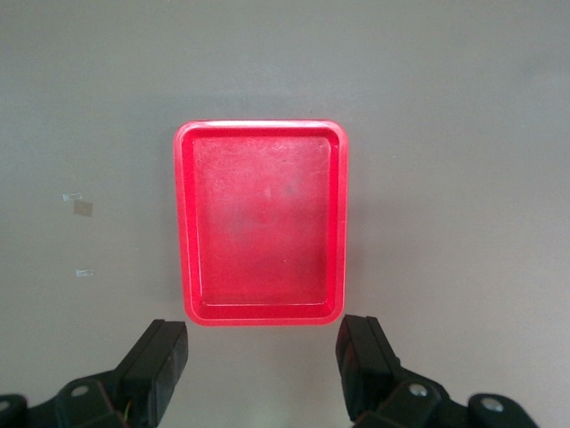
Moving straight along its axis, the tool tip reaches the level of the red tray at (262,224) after 0.410 metres.
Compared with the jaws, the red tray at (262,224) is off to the left.
